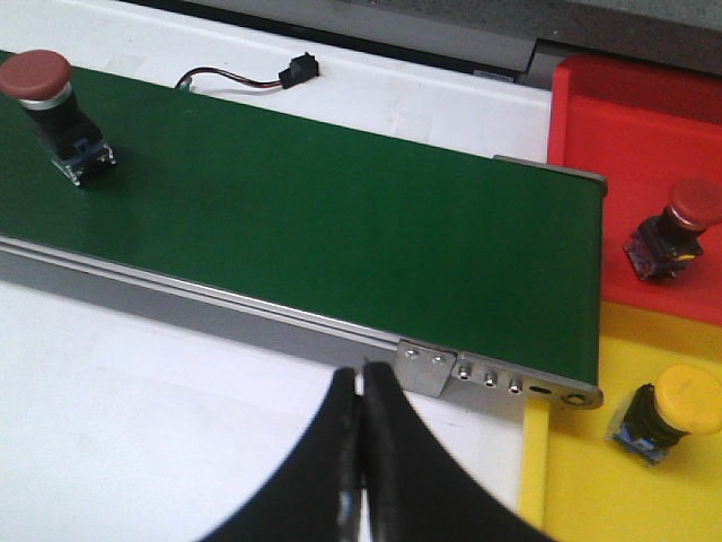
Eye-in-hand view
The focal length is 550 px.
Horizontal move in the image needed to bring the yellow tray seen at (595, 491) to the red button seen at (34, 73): left.
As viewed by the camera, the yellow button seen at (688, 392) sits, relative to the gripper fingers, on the right.
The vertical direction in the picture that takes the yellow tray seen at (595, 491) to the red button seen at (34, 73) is up.
